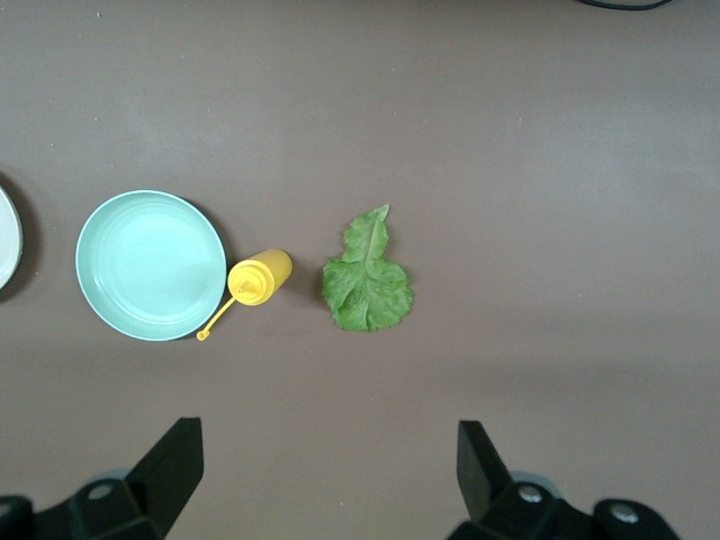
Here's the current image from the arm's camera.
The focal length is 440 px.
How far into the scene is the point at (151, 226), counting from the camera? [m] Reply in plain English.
From where the picture was taken, the point at (151, 226) is about 0.574 metres away.
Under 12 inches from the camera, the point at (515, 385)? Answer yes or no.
no
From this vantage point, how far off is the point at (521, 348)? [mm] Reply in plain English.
Along the camera's viewing axis, the point at (521, 348) is 596 millimetres out.
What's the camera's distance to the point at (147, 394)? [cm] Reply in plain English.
The z-distance from the camera to the point at (147, 394) is 61.9 centimetres.
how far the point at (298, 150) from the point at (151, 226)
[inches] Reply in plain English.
distance from the point at (298, 150) to the point at (151, 226) is roughly 8.7 inches
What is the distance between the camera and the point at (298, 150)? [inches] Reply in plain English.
The point at (298, 150) has a depth from the camera of 22.1 inches.
